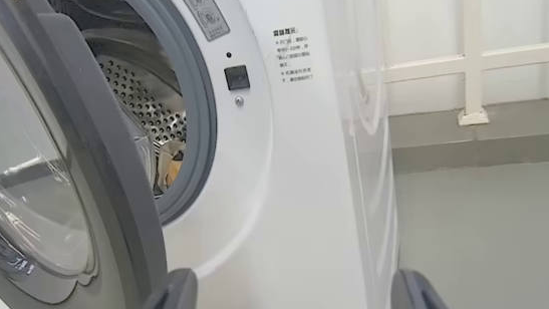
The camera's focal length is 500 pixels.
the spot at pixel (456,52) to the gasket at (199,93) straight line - 817 mm.
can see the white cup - No.
